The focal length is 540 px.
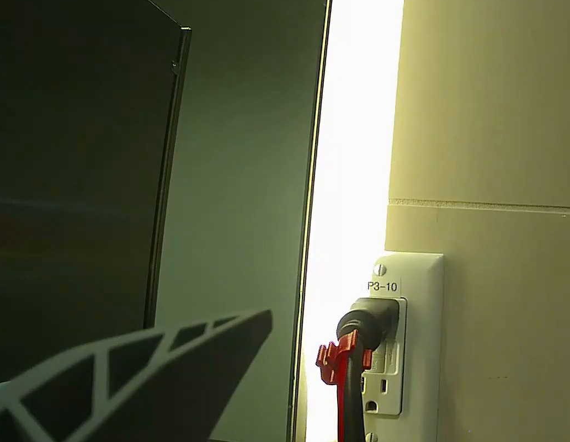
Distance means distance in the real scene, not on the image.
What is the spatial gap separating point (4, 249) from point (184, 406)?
0.962 ft

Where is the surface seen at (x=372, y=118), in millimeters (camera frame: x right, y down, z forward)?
(51, -62, 328)

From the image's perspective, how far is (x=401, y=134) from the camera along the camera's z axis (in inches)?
12.66

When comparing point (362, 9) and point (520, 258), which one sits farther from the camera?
point (362, 9)

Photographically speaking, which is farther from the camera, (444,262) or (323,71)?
(444,262)

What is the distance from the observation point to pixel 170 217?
0.313m

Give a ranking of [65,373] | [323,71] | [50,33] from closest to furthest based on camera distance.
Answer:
[65,373]
[323,71]
[50,33]

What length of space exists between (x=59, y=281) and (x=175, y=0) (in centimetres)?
17.5

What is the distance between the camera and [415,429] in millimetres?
304

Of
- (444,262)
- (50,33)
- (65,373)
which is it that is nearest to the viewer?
(65,373)

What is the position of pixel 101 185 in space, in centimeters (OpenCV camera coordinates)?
(-10.6, -2.0, 33.1)

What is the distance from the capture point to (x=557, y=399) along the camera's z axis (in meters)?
0.283

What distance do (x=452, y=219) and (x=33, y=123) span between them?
26.0cm

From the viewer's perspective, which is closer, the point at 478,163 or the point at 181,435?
the point at 181,435

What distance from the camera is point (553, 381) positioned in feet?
0.934

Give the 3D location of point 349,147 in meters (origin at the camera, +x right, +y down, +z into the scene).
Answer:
(0.037, -0.044, 0.331)

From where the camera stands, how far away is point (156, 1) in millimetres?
325

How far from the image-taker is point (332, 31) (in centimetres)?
28.3

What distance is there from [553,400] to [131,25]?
331mm

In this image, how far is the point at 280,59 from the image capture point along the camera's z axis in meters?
0.290

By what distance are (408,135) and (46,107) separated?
220 millimetres

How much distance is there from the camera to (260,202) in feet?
0.956

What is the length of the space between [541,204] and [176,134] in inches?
8.39
